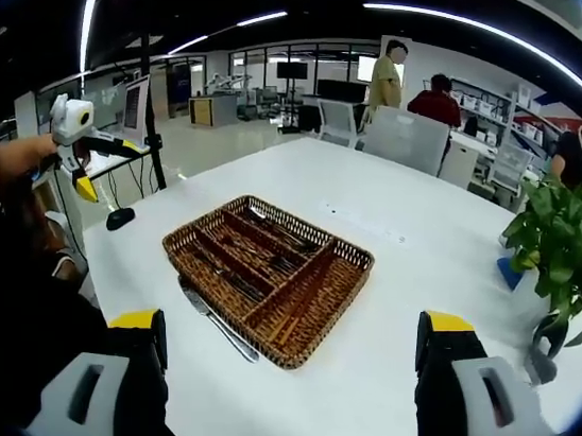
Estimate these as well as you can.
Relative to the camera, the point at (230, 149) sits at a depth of 11 ft.
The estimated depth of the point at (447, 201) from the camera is 2 ft.
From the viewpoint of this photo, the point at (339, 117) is 7 ft away.
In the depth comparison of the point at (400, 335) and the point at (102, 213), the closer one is the point at (400, 335).
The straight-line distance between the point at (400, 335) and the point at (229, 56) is 25 ft.
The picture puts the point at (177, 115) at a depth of 18 ft.
